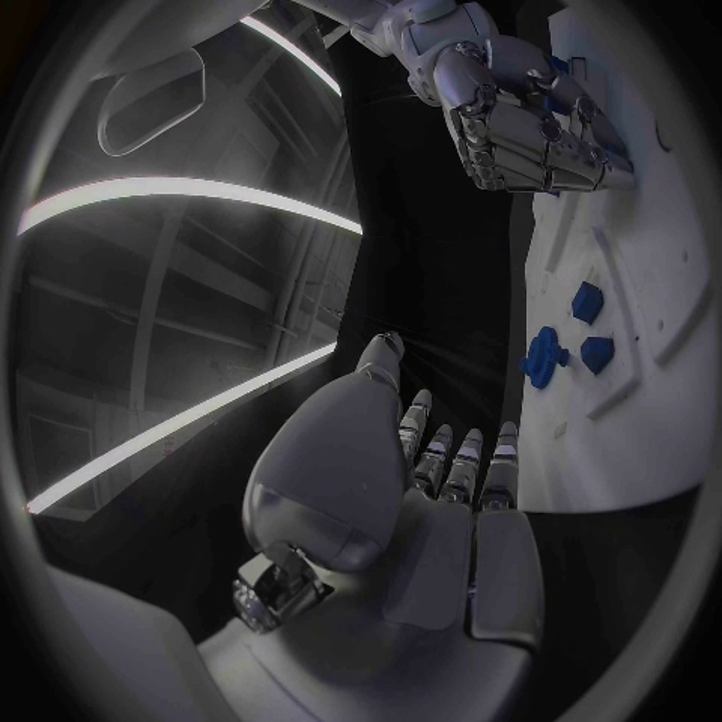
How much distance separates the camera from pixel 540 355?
6.42 inches

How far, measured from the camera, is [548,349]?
15.3 centimetres

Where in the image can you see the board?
(649, 333)
